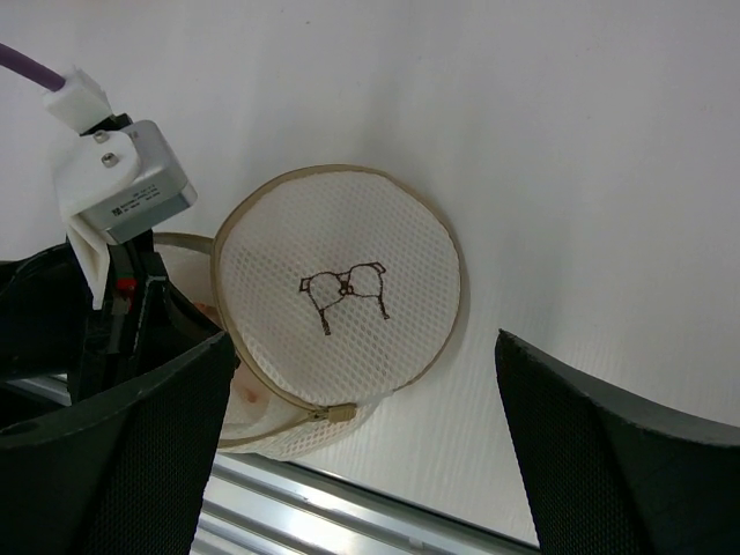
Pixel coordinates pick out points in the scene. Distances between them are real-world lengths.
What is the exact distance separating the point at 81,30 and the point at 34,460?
1.787 feet

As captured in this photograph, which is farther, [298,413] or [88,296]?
[298,413]

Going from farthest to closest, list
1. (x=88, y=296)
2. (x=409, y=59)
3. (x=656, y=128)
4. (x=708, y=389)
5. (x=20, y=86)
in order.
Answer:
(x=20, y=86) → (x=409, y=59) → (x=656, y=128) → (x=708, y=389) → (x=88, y=296)

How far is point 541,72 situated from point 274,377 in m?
0.265

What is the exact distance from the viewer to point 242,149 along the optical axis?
1.244ft

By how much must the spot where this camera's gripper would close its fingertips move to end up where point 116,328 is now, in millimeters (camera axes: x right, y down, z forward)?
(-111, 2, 53)

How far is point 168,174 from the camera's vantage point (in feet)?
0.586

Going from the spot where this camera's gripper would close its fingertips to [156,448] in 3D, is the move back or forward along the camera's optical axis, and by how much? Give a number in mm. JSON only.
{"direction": "back", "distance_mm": 54}

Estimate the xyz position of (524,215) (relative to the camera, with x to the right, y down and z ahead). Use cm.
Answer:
(10.4, -4.2, 30.1)

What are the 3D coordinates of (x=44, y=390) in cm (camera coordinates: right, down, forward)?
(-30.6, 10.5, 42.3)

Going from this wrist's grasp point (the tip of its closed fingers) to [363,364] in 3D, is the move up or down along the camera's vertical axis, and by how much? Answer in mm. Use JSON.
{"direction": "down", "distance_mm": 30}

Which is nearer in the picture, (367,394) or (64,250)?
(64,250)

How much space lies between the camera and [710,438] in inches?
2.56

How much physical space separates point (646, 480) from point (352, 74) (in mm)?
346

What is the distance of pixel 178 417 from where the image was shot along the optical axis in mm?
106

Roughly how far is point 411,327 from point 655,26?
0.248 meters

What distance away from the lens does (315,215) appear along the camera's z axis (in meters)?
0.292

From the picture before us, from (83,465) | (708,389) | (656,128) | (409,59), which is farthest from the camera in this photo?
(409,59)

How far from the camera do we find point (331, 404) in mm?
261

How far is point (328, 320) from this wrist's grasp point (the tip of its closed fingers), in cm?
12.9

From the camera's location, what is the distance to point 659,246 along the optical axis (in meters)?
0.273

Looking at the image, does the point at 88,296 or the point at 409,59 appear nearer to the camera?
the point at 88,296

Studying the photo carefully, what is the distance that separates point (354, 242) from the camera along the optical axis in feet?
0.955

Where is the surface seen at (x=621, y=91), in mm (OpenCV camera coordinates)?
(163, -120, 288)

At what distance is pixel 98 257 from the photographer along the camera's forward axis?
0.628 ft

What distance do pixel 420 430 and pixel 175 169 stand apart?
22.7cm

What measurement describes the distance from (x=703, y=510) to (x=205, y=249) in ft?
0.902
